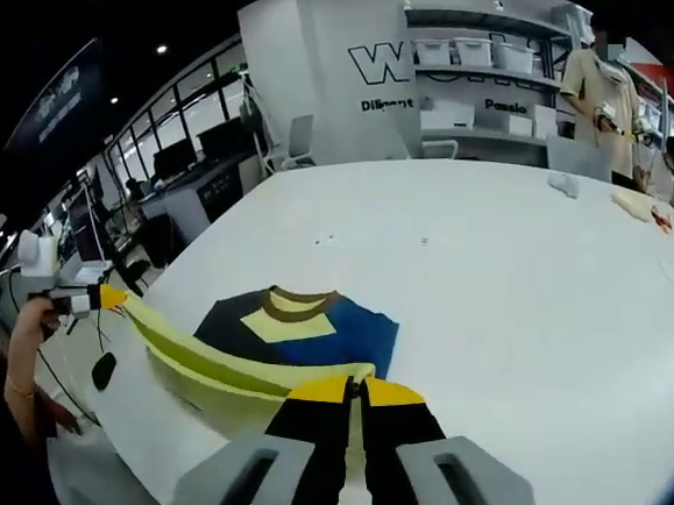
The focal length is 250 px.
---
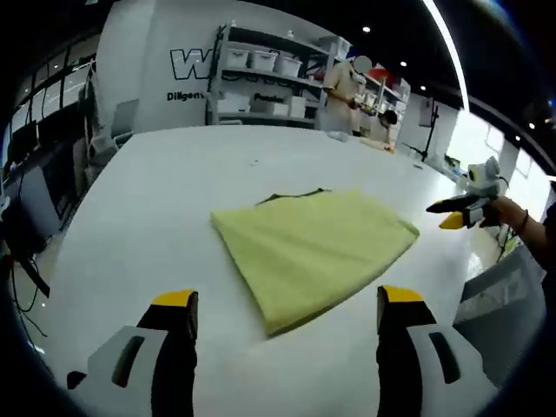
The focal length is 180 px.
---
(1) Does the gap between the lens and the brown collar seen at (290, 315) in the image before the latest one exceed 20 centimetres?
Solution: Yes
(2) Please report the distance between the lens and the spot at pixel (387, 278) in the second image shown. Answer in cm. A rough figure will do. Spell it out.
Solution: Twenty-three centimetres
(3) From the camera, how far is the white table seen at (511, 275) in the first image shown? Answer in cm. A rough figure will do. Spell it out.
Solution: Thirty-four centimetres
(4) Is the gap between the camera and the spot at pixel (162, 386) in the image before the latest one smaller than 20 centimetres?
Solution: No
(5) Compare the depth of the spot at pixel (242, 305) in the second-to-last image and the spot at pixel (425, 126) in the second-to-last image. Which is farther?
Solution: The spot at pixel (425, 126) in the second-to-last image
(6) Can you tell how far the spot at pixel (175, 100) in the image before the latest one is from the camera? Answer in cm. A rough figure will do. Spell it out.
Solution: Two hundred ninety-five centimetres
